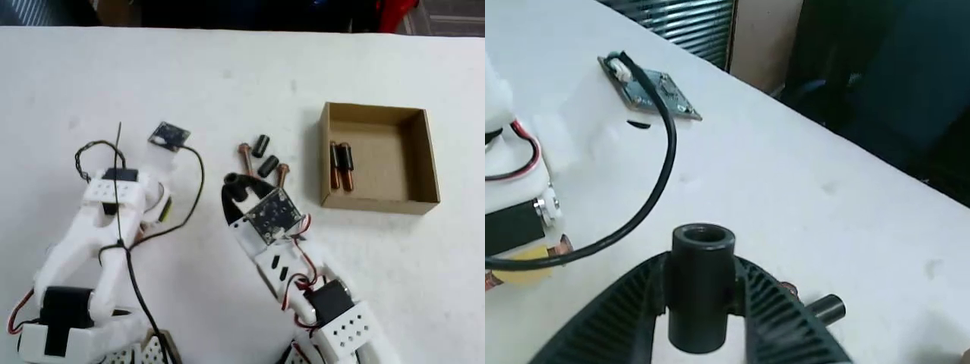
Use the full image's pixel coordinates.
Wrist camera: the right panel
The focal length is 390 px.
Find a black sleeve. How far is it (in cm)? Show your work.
Pixel: (700, 287)
Opposite edges: (701, 223), (701, 354)
Apparent size = 354 - 223 = 131 px
Real size ≈ 4.2 cm
Distance = focal length · real size / apparent size = 390 · 4.2 / 131 = 12.5 cm
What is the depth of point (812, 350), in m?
0.087
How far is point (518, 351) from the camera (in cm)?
21.9
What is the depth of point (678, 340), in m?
0.127
